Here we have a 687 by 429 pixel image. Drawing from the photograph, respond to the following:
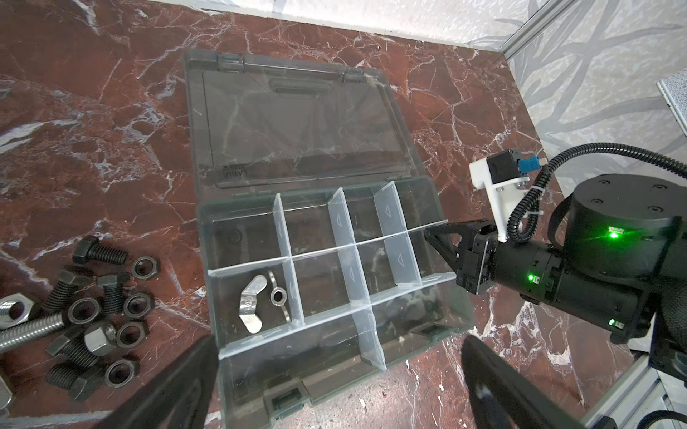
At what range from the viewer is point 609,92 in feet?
1.66

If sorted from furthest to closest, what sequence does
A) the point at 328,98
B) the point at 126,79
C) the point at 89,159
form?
the point at 328,98 > the point at 126,79 > the point at 89,159

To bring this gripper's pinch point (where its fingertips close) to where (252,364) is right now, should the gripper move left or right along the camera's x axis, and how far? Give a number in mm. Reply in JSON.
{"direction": "left", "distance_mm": 93}

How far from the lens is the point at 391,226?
1.073 ft

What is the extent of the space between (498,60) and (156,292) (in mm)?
801

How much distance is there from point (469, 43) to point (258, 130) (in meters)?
0.59

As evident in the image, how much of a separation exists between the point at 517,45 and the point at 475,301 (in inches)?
24.82

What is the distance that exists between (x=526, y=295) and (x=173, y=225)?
14.95 inches

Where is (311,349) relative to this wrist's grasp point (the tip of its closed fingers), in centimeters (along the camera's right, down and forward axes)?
(-3.5, 9.4, 18.1)

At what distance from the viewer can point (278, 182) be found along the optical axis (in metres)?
0.31

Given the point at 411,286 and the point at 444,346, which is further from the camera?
the point at 444,346

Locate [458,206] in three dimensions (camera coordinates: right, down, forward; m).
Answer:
(0.202, -0.012, 0.422)

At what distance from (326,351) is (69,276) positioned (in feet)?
0.81

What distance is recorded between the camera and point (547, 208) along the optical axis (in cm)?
51.7

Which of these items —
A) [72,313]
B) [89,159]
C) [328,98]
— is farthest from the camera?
[328,98]

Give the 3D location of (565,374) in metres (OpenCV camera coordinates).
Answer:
(0.382, 0.258, 0.412)

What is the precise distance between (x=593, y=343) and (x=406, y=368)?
1.395 feet

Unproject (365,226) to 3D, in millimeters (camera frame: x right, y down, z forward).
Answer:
(32, 17, 337)

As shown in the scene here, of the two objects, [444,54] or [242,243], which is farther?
[444,54]

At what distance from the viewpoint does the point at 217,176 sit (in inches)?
11.34

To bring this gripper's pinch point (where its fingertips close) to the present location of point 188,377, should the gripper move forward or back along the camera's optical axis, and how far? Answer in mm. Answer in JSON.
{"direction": "back", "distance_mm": 17}

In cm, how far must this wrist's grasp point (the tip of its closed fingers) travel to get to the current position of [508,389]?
5.5

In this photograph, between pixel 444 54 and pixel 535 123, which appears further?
pixel 535 123

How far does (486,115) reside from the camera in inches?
20.54

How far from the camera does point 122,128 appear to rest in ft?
0.87

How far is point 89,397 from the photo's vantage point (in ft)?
0.67

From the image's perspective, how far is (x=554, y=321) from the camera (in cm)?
43.5
